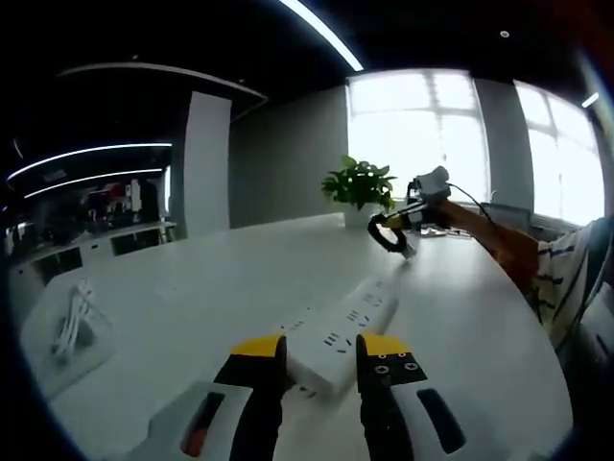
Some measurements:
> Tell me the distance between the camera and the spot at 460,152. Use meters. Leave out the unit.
1.66
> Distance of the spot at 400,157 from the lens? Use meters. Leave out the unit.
2.09
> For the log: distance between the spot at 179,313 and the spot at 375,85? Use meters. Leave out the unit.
2.92
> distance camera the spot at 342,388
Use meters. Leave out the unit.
0.13
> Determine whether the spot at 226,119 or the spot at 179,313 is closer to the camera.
spot at 179,313
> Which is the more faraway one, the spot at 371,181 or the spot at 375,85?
spot at 375,85
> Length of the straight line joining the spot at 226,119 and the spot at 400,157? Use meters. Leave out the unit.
2.45
